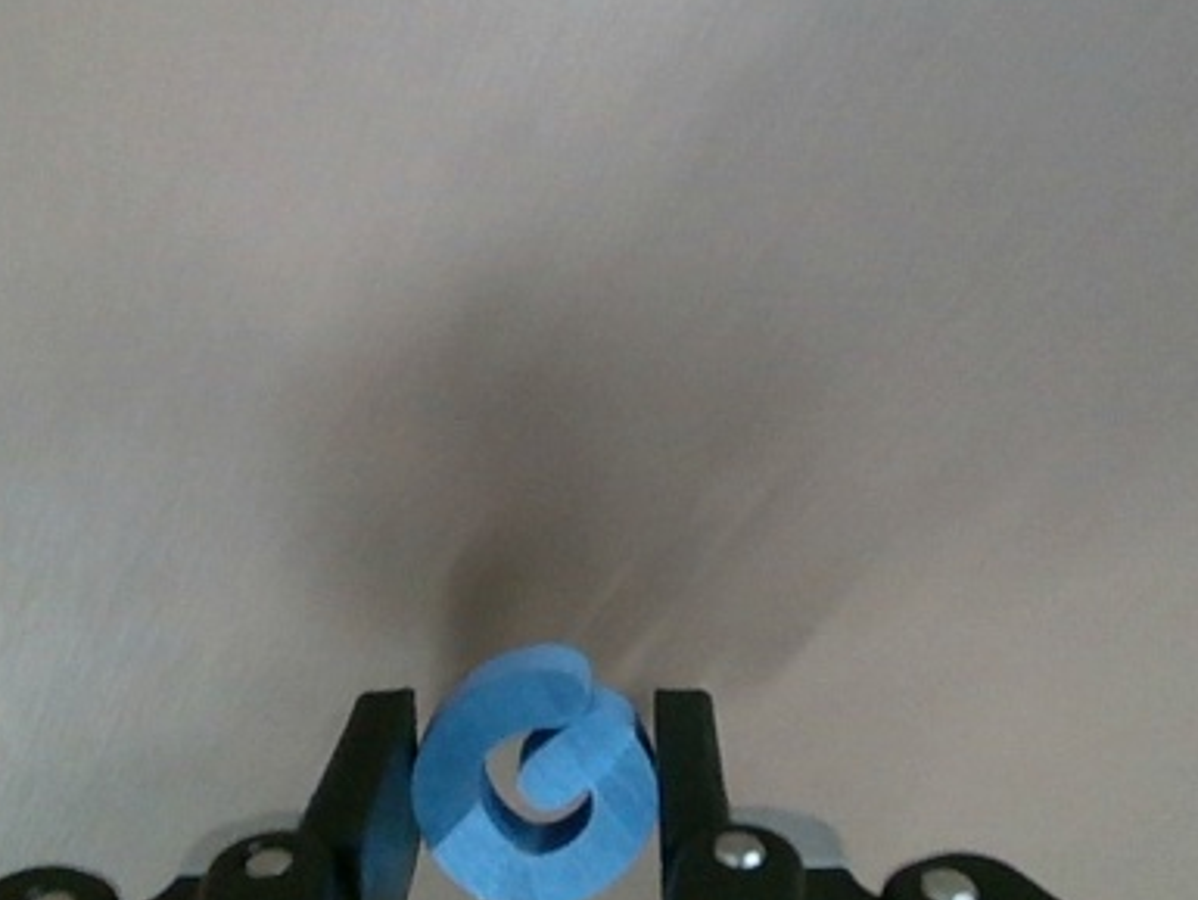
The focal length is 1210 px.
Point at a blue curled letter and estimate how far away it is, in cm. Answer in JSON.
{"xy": [586, 761], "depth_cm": 14.7}
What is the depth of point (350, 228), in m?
0.164
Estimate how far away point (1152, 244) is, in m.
0.173
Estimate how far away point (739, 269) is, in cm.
16.9
